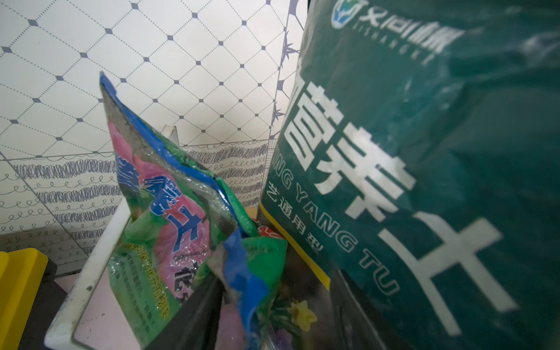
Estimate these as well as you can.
Query: what depth is the spot at pixel (x=218, y=147) at
Result: 16 in
Query: Range to the spot at pixel (x=382, y=83)?
Result: 3 in
Query: need distance the spot at pixel (x=87, y=146) to the tall dark green bag at (x=424, y=151)
Result: 17 in
